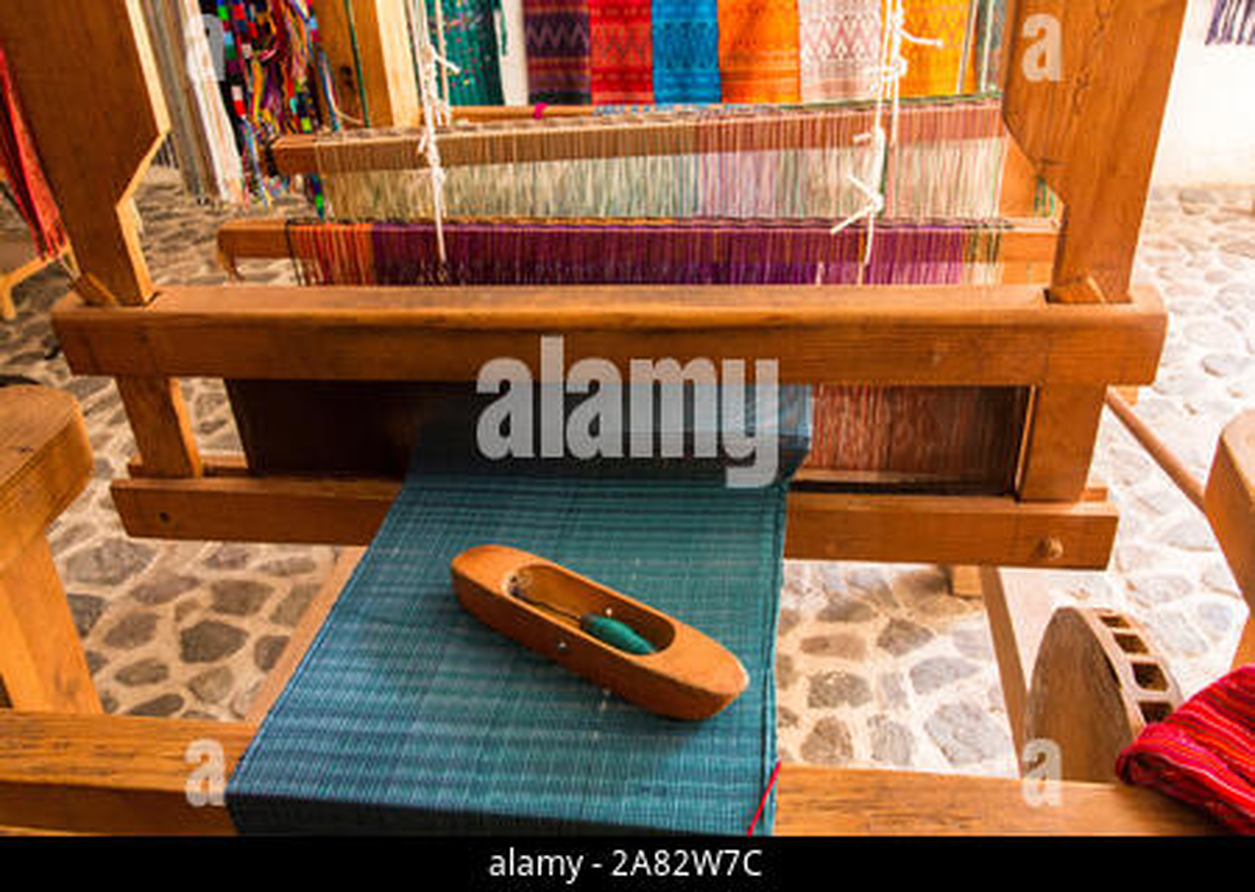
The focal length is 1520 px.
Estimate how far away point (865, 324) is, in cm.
145.3
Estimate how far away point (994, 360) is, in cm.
145.6
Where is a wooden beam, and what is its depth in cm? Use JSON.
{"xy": [614, 335], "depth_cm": 149.1}
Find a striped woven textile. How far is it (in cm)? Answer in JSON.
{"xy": [511, 706], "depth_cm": 130.8}
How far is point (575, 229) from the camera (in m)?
1.582
